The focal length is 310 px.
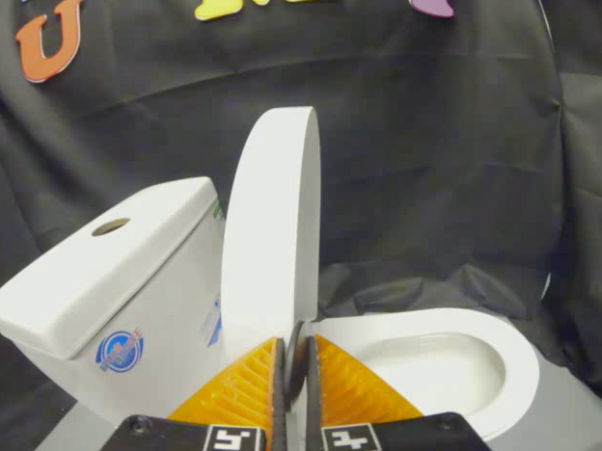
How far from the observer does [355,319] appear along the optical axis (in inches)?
20.70

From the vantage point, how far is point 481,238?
101.8 centimetres

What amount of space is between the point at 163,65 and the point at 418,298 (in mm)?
1293

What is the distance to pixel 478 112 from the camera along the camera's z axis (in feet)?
2.61

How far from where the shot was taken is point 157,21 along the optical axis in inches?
24.56

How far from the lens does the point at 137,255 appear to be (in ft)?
0.84

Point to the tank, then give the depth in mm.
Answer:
(117, 272), 225 mm

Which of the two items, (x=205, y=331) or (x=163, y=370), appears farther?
(x=205, y=331)

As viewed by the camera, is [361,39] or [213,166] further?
[213,166]

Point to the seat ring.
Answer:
[521, 368]

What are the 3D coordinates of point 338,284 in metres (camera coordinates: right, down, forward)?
(0.144, 0.265, 1.185)

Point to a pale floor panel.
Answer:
(570,437)

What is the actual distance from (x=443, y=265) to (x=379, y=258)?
0.26 metres

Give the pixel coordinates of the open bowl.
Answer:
(439, 373)

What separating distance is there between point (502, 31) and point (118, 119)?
123.2 cm

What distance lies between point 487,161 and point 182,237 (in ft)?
3.17

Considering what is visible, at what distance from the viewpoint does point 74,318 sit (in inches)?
6.69

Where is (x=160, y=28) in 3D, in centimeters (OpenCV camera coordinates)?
(-40.0, -64.2, 63.8)

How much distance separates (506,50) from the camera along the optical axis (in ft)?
2.09

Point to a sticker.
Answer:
(119,351)

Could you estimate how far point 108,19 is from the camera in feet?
1.91

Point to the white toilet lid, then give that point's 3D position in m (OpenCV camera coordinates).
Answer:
(269, 225), at (-0.015, 0.000, 0.147)
